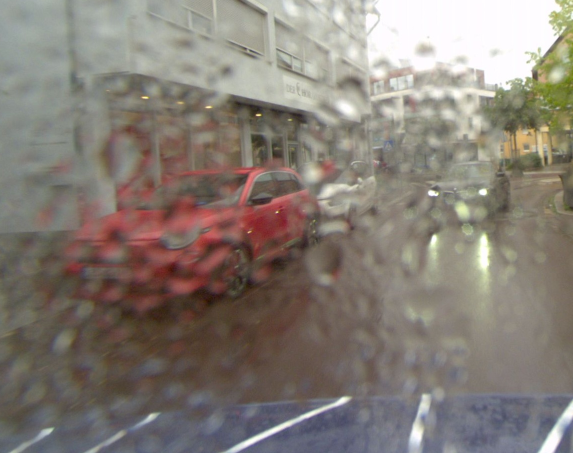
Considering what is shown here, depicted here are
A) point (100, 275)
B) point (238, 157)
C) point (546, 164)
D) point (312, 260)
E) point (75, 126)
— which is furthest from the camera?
point (546, 164)

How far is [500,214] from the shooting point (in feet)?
40.0

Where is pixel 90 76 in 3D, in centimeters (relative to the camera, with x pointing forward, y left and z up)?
(925, 329, 272)

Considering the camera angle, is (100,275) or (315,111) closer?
(100,275)

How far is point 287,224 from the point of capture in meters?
7.04

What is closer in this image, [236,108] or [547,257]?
[547,257]

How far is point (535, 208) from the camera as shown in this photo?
501 inches

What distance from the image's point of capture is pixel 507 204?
46.1ft

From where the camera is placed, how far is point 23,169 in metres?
10.2

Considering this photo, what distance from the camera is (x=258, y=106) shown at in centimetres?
1292

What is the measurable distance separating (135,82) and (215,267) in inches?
199

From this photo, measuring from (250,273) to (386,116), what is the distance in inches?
2099

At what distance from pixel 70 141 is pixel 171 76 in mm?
2038

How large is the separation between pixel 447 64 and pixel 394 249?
49.7 metres

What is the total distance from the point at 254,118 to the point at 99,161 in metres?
6.86

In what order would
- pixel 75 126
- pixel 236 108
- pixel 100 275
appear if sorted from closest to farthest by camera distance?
pixel 100 275
pixel 75 126
pixel 236 108

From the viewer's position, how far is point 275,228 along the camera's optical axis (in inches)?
261

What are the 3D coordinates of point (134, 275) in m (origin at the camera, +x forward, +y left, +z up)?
(5.27, 1.38, -0.45)

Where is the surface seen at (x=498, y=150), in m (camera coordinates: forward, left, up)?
(56.11, -28.29, 9.89)

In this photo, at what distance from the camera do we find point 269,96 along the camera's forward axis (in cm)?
1313

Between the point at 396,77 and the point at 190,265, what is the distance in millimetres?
57479

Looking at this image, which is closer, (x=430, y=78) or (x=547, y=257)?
(x=547, y=257)

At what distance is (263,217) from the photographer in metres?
6.49
